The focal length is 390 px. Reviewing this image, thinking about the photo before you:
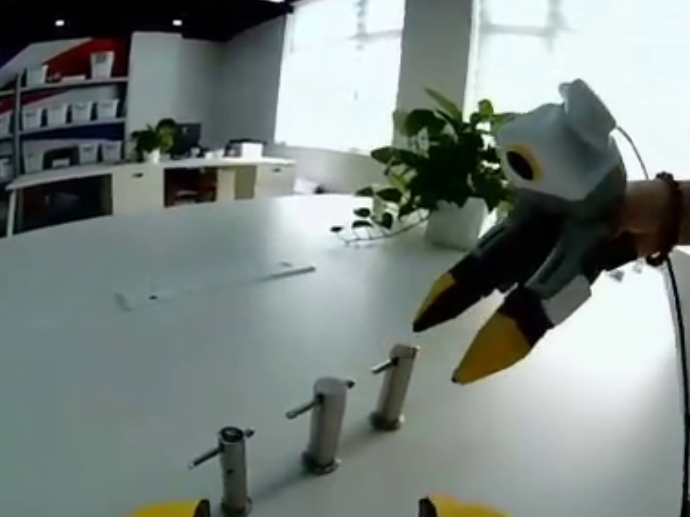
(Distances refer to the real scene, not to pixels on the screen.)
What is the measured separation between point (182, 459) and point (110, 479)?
0.05 m

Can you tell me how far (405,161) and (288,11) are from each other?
4.36 metres

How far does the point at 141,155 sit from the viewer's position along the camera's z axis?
2.99 metres

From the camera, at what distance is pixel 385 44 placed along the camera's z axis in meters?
3.16

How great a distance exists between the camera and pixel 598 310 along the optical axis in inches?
25.38

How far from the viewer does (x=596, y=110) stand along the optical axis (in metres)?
0.17

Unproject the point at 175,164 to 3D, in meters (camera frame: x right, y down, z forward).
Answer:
(-1.346, -0.817, 2.888)

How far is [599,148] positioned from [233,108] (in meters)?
5.42

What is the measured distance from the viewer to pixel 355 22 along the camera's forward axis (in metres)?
3.35

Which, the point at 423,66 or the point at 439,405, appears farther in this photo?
the point at 423,66

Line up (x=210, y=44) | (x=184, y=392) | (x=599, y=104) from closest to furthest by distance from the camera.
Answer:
(x=599, y=104) → (x=184, y=392) → (x=210, y=44)

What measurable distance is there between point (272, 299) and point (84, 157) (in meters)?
4.93

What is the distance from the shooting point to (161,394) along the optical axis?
271mm

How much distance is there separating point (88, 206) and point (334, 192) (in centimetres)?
274.8

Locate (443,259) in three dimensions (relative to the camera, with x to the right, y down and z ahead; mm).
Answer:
(200, -2, 771)

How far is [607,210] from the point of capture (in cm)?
19.4

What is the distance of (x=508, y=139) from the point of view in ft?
0.71

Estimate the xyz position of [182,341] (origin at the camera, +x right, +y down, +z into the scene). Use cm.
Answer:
(-16.0, 7.9, 35.2)

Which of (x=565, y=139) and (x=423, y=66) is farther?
(x=423, y=66)

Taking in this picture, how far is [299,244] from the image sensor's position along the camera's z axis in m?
0.73

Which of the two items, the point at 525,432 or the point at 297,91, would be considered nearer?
the point at 525,432

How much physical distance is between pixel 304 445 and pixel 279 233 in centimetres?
58.8

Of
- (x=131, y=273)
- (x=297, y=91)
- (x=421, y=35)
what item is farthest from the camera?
(x=297, y=91)
